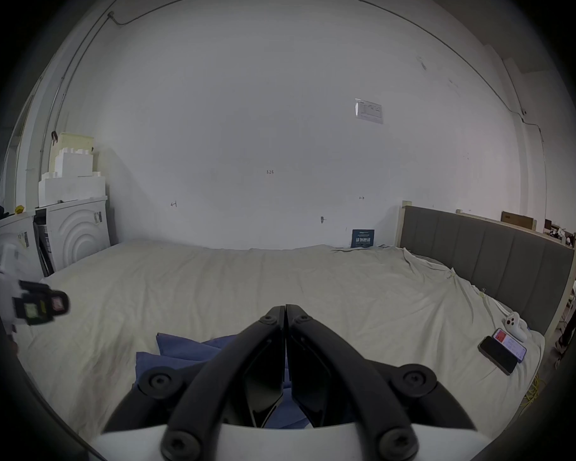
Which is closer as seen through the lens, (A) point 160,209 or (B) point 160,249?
(B) point 160,249

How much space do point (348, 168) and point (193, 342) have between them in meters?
1.172

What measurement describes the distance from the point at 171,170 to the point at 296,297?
1086 millimetres

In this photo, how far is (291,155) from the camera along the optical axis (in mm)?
1035

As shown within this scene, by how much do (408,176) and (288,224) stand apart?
3.243ft

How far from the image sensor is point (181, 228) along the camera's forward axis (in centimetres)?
106.0

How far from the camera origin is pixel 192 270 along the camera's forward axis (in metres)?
0.693

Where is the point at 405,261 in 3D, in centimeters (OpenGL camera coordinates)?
(62.2, -16.8, -81.6)

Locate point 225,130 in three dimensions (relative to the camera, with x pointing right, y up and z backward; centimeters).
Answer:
(-38.9, 62.3, -96.5)

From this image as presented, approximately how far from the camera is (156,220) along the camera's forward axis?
103.1 centimetres

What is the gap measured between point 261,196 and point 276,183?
12.5 cm

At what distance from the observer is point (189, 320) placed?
0.395 metres

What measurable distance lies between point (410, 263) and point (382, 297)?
0.399 meters

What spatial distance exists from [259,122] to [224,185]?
452mm

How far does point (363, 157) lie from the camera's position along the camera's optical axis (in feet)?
3.511

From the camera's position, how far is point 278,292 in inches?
23.16

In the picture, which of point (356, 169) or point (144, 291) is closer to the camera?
point (144, 291)

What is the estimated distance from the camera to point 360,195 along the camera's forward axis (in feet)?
3.677

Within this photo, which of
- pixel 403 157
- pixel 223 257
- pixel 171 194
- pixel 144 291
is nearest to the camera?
pixel 144 291

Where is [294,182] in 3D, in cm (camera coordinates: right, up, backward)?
(4.2, 29.5, -106.8)

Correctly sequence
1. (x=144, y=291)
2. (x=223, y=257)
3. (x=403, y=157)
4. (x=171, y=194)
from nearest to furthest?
(x=144, y=291) → (x=223, y=257) → (x=171, y=194) → (x=403, y=157)

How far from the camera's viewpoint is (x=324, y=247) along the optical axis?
1.124 m

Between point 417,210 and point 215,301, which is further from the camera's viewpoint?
point 417,210
